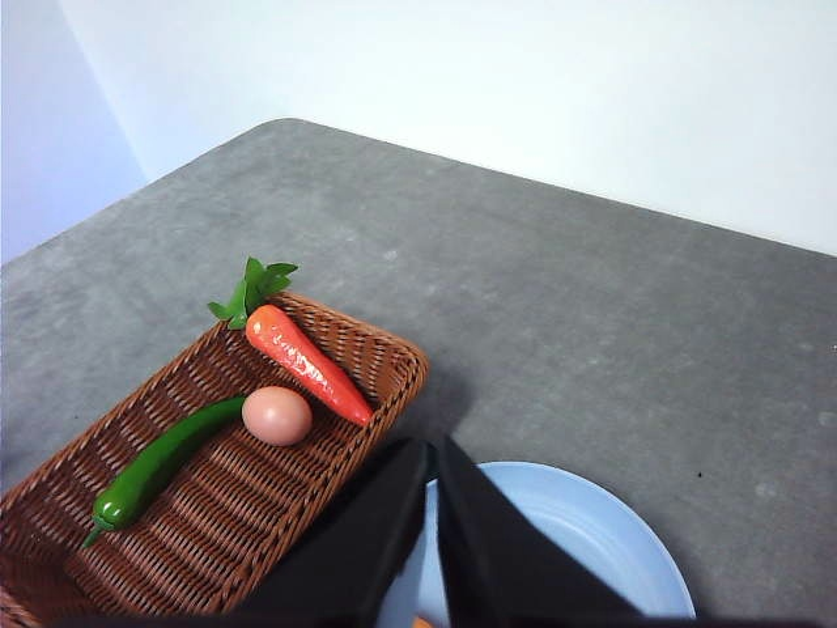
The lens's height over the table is 38.4 cm.
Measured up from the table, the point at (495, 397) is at 0.0 cm.
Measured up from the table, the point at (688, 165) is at 6.0 cm.
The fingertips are 28.1 cm off the table.
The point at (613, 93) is 12.2 cm above the table.
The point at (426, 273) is 0.0 cm above the table.
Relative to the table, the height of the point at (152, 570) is 1.6 cm.
